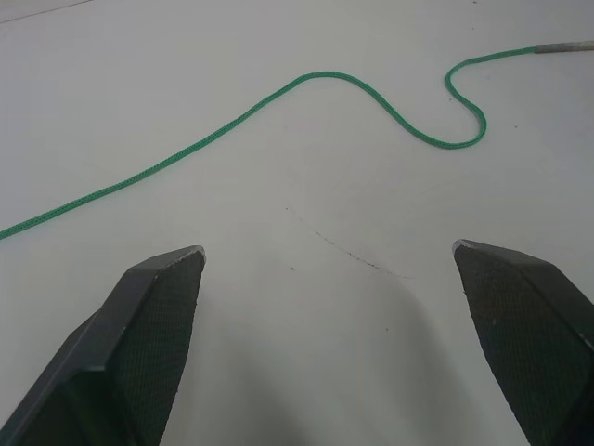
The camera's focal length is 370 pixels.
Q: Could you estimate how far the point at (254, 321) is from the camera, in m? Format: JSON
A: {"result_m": 0.122}
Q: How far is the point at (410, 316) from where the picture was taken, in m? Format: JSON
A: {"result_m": 0.124}
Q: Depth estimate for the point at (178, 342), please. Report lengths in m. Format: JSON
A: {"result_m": 0.081}
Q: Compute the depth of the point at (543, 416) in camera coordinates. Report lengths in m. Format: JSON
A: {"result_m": 0.065}
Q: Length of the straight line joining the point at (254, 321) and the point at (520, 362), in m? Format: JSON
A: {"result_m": 0.078}
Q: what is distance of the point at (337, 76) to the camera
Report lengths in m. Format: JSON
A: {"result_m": 0.199}
